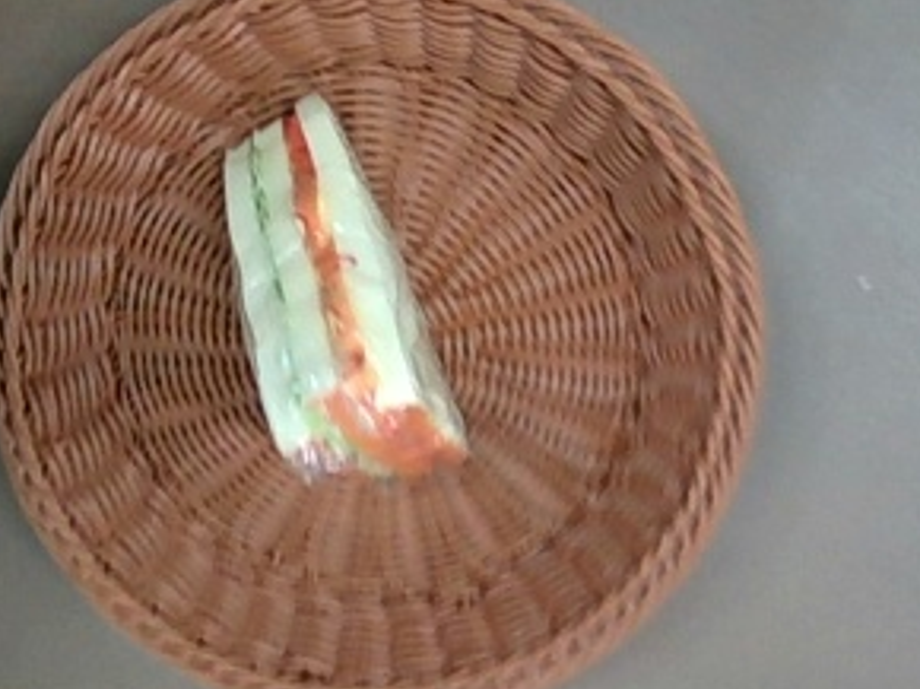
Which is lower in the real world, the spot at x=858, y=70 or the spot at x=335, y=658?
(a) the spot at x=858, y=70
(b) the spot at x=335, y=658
a
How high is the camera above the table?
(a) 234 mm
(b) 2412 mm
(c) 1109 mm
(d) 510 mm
d
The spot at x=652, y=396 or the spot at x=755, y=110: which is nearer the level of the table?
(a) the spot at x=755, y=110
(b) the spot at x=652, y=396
a
